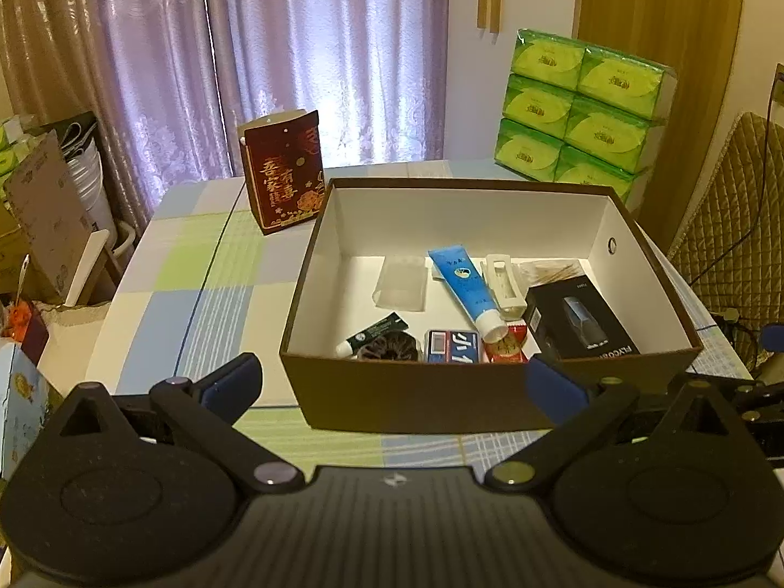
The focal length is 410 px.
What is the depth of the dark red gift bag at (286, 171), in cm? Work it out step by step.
Real span: about 10.6 cm
Edges: (245, 178), (323, 165)
Apparent span = sqrt((323 - 245)^2 + (178 - 165)^2) = 79 px
Depth = focal length * real span / apparent span = 410 * 10.6 / 79 = 55.0 cm
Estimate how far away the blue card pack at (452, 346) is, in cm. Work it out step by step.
Real span: about 5.1 cm
Edges: (426, 346), (479, 347)
Apparent span = sqrt((479 - 426)^2 + (347 - 346)^2) = 53 px
Depth = focal length * real span / apparent span = 410 * 5.1 / 53 = 39.5 cm
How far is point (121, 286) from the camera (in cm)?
47.2
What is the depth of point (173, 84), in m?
1.22
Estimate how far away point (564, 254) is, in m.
0.51
